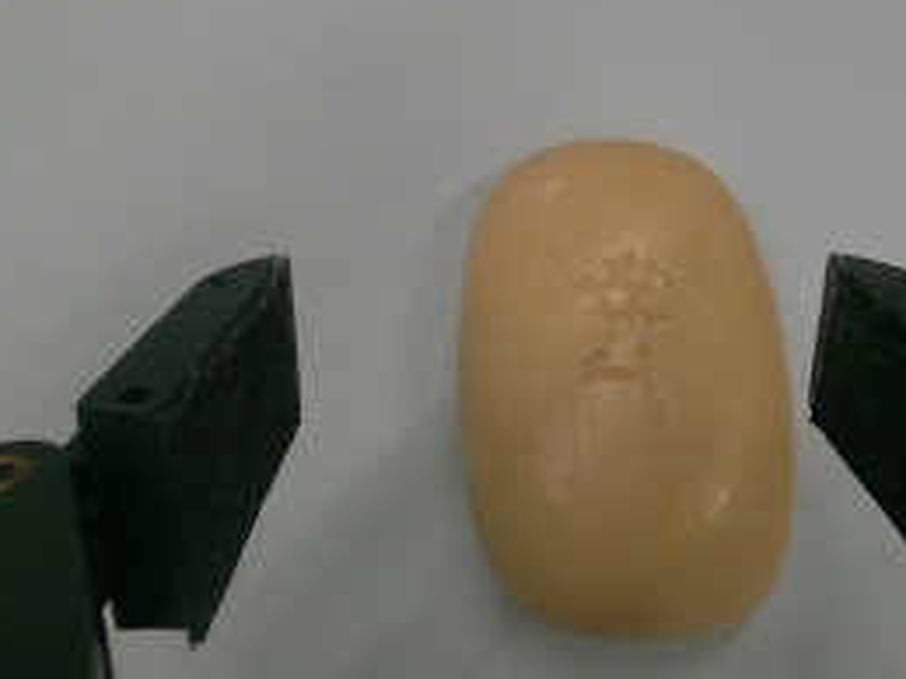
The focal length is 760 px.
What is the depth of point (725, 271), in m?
0.137
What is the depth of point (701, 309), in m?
0.132
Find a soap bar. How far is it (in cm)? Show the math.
Pixel: (627, 393)
Edges: (459, 390), (788, 390)
Size in pixels = 788 - 459 = 329 px
Physical size ≈ 5.7 cm
Distance from the camera = focal length · physical size / size in pixels = 760 · 5.7 / 329 = 13.2 cm
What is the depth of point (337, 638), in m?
0.134
